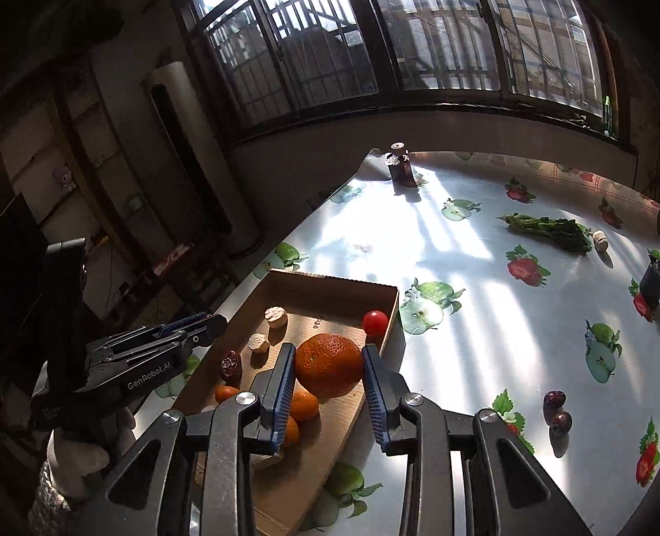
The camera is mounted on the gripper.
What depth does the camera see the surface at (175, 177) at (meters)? Maybe 1.523 m.
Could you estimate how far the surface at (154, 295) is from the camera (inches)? About 55.3 in.
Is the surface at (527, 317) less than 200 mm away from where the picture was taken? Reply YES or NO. NO.
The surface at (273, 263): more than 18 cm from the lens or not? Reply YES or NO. YES.
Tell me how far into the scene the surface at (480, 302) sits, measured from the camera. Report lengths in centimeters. About 28.1 cm from the camera.
